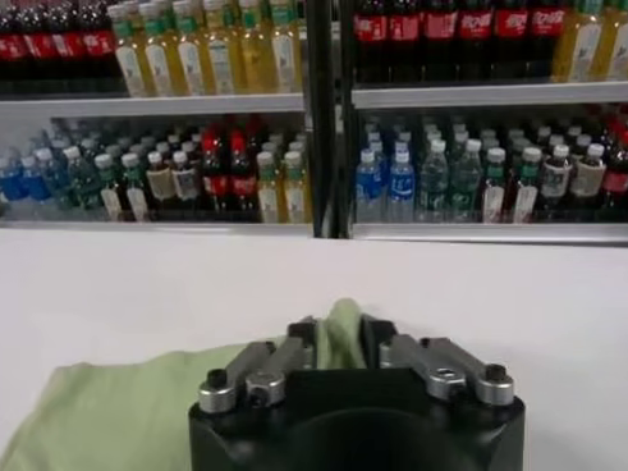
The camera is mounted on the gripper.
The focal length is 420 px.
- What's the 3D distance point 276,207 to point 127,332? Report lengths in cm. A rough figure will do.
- 87 cm
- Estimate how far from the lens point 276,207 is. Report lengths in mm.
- 1093 mm
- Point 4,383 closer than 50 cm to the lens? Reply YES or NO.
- YES
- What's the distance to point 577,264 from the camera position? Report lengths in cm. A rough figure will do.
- 25 cm
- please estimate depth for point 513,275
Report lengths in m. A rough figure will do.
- 0.25 m
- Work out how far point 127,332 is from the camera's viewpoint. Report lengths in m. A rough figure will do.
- 0.23 m
